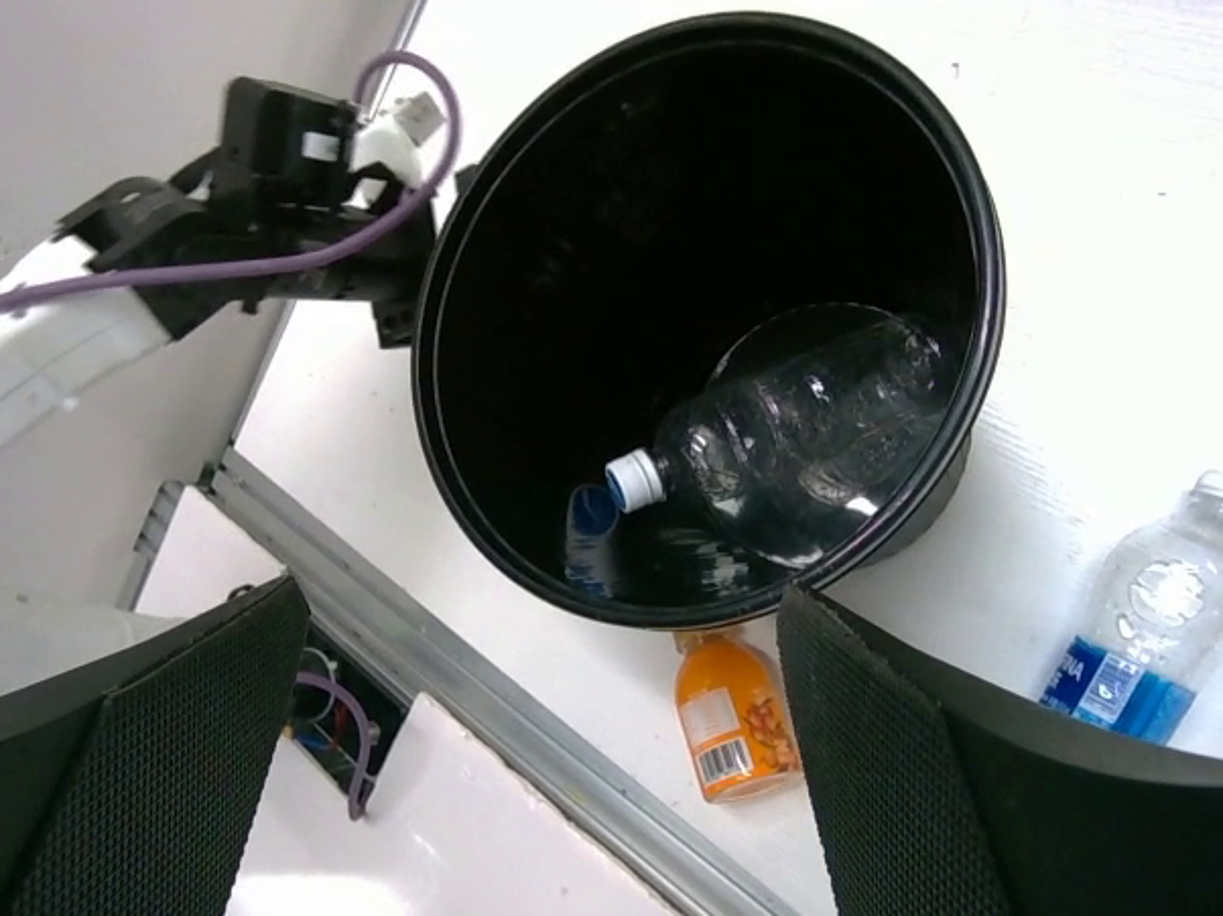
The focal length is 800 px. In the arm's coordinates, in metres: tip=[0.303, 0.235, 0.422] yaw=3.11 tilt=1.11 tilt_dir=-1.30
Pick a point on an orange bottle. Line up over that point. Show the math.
Orange bottle: at (738, 730)
Where the gripper would land: (896, 610)
Gap right in the image ~ -0.082 m
Gap up in the image ~ -0.072 m
Image right, in the arm's axes = (cos(yaw), sin(yaw)) = (cos(3.11), sin(3.11)) = (-1.000, 0.032)
Image up, in the arm's axes = (-sin(yaw), cos(yaw)) = (-0.032, -1.000)
Move = gap right * image right + gap up * image up = -0.082 * (-1.000, 0.032) + (-0.072) * (-0.032, -1.000) = (0.084, 0.069) m
Target = tip + move = (0.303, 0.235) + (0.084, 0.069) = (0.387, 0.304) m
Length of the move = sqrt(0.084**2 + 0.069**2) = 0.109 m
Lined up before the move (within 0.02 m)? 0.109 >= 0.02, so no
